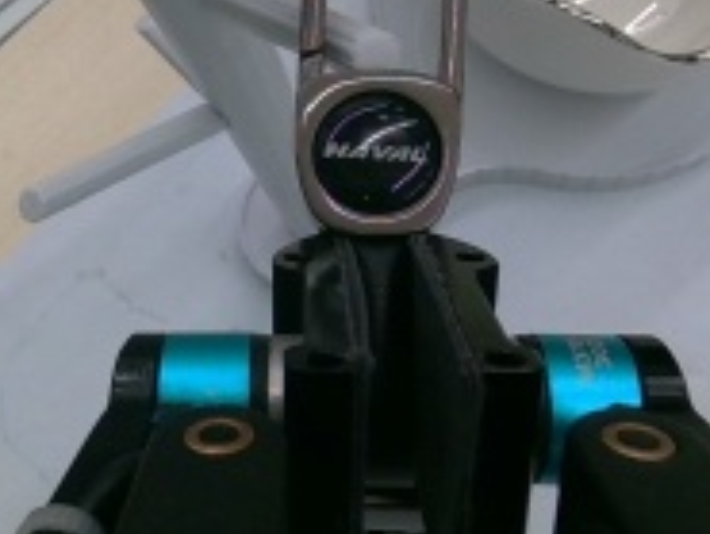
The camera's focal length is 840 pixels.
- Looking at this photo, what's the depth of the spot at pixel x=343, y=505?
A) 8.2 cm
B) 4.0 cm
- A)
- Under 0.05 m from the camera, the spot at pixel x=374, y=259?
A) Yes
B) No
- B)
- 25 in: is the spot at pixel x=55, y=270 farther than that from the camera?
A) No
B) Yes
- A)
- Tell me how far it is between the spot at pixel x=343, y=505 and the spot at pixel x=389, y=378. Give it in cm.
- 2.1 cm
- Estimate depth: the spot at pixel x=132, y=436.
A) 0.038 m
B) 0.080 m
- B)
